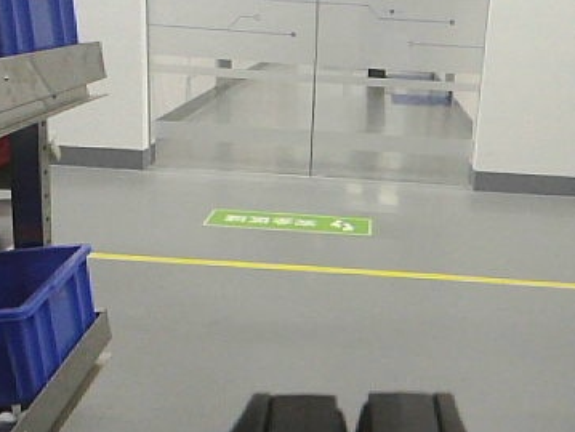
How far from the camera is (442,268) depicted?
3.091 m

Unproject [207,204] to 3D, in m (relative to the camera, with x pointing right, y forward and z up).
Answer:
(-0.389, 3.896, 0.059)

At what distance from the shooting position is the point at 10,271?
1603 millimetres

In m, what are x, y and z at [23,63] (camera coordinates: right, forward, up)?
(-0.378, 1.165, 0.220)

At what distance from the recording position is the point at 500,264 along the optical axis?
3.133m

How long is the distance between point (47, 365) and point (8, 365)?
0.089 metres

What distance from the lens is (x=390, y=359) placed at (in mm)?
2296

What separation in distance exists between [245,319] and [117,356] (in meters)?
0.445

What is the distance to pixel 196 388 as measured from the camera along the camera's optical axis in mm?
2100

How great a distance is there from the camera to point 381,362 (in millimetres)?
2271

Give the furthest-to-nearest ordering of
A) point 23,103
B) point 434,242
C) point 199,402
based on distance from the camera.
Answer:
point 434,242 → point 199,402 → point 23,103

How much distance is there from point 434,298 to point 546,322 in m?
0.392

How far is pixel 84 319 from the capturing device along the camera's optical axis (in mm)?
1544

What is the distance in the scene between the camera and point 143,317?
2543mm

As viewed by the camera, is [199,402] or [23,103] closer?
[23,103]

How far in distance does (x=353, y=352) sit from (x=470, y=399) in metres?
0.399

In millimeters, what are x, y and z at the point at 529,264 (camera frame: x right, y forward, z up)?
(988, 3145, -200)

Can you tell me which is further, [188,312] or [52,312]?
[188,312]

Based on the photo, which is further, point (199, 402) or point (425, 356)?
point (425, 356)

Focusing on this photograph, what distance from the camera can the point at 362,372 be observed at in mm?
2212

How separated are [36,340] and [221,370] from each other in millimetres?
938

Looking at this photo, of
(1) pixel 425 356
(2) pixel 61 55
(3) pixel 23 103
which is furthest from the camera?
(1) pixel 425 356

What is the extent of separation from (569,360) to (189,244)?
5.320 ft
